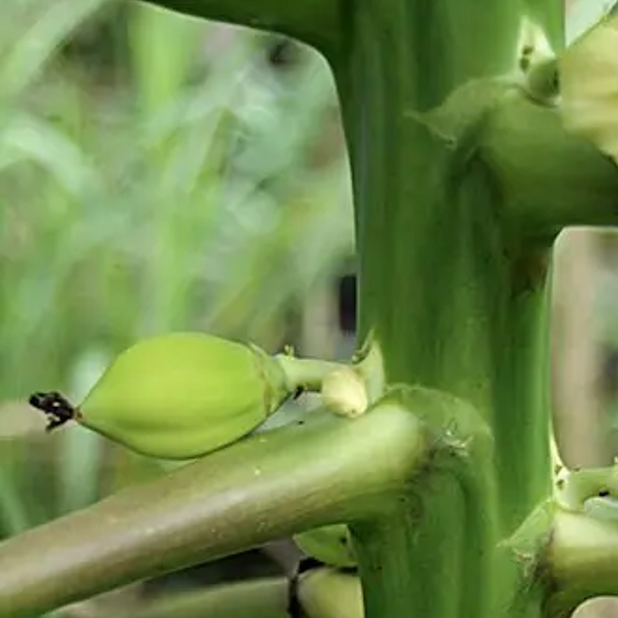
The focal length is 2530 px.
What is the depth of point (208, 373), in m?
0.538
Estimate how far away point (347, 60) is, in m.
0.573
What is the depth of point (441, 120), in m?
0.551
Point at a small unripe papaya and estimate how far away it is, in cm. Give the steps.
Location: (178, 396)
Opposite edges: (34, 405), (287, 381)
Apparent span = sqrt((287 - 34)^2 + (405 - 381)^2) = 254 px
True span: about 5.4 cm
Depth = focal length * true span / apparent span = 2530 * 5.4 / 254 = 53.8 cm
